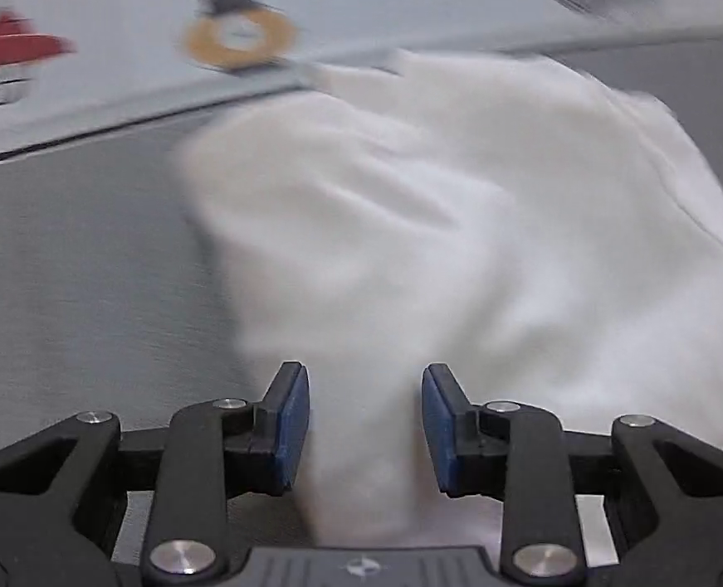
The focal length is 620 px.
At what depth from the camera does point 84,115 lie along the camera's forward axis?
0.264m

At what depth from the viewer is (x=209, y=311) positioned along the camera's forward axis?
0.779ft

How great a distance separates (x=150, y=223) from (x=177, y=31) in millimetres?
118

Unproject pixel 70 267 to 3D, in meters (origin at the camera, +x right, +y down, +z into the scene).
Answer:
(-0.119, -0.009, 0.234)

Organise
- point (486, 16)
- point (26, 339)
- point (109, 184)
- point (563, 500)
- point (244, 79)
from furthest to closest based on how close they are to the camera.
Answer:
point (486, 16)
point (244, 79)
point (109, 184)
point (26, 339)
point (563, 500)

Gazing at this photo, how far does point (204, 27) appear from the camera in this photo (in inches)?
11.71

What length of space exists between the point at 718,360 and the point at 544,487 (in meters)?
0.125

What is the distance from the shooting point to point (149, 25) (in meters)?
0.293

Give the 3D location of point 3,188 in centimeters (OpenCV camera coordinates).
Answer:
(-16.1, -4.3, 24.1)

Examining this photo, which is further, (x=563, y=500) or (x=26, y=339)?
(x=26, y=339)

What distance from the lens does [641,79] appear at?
33.4cm

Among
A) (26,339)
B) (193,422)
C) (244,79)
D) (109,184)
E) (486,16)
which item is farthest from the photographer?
(486,16)

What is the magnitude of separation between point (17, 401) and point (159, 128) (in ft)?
0.453

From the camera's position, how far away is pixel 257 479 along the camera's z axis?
0.323 ft

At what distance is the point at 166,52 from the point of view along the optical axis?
0.287 m

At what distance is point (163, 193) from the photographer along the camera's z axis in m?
0.254

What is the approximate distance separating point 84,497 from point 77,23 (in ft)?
0.976

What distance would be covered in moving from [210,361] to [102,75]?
158 mm

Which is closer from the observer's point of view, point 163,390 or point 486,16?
point 163,390

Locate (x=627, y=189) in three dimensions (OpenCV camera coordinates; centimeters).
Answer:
(8.6, -3.2, 18.6)

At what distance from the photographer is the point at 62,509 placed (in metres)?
0.069

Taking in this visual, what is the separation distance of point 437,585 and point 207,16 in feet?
1.029

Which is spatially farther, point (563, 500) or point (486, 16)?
point (486, 16)
